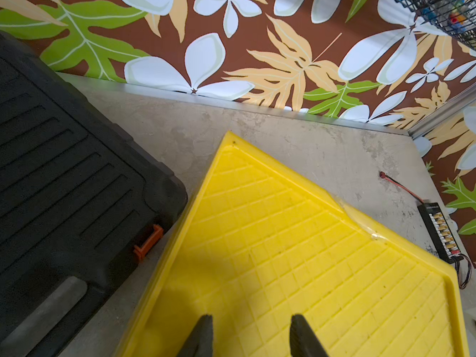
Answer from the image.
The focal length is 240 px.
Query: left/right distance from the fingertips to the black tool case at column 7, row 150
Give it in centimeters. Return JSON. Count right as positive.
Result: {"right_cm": -22.2}
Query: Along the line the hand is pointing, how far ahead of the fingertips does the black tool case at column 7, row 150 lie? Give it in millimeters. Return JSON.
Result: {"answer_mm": 145}
